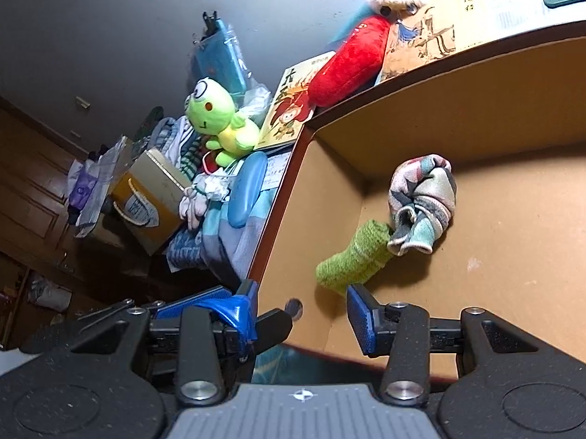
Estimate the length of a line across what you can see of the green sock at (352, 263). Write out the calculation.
Actual size ~ 7.5 cm
Edge pixels: (326, 288), (390, 229)
Size in pixels = sqrt((390 - 326)**2 + (288 - 229)**2) = 87 px
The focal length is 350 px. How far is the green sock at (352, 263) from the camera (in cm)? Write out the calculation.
Depth = focal length * actual size / size in pixels = 350 * 7.5 / 87 = 30.2 cm
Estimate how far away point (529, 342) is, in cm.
6.5
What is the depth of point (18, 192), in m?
1.733
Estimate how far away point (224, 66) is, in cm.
70.2
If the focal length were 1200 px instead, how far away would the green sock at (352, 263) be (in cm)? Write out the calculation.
Depth = focal length * actual size / size in pixels = 1200 * 7.5 / 87 = 103.4 cm
